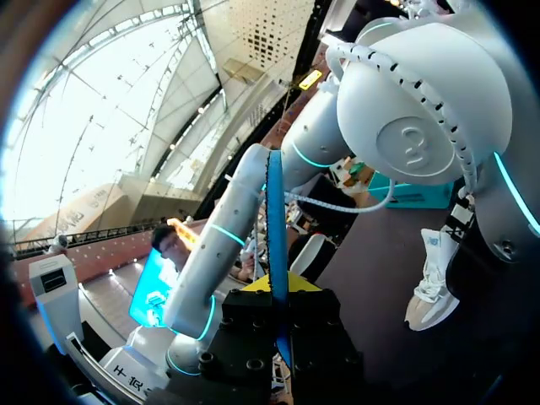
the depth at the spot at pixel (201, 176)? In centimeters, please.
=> Approx. 667.7cm.
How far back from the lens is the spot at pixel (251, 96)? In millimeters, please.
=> Approx. 5618mm.
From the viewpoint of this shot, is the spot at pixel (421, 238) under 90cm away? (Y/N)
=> Y.
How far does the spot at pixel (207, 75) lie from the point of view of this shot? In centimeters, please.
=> Approx. 397.6cm.
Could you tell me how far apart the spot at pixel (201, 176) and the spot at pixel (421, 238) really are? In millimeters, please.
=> Approx. 7394mm.
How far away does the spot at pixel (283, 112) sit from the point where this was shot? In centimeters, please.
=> Approx. 674.3cm.
